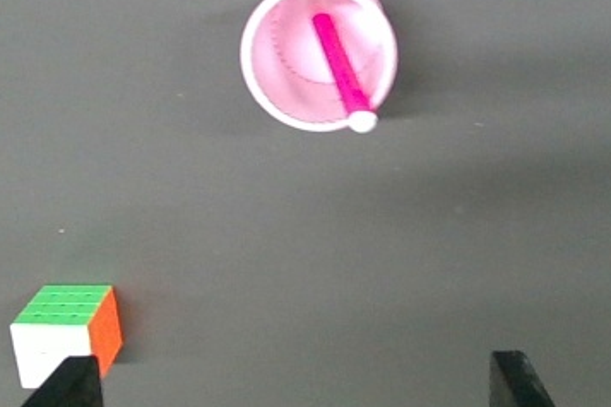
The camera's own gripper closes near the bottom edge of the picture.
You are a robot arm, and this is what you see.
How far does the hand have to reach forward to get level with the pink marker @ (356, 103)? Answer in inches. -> 9.2
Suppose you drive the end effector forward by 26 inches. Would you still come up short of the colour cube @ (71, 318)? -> no
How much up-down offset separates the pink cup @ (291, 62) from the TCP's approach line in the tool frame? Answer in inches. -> 3.7 up
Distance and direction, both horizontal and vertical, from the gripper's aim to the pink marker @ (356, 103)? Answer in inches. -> 0.8 to the right, 2.6 up
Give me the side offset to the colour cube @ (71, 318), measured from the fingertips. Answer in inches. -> 7.9 to the left
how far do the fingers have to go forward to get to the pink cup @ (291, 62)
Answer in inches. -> 13.1
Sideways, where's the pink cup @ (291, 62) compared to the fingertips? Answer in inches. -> 1.0 to the left
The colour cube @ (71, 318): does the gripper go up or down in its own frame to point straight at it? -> down
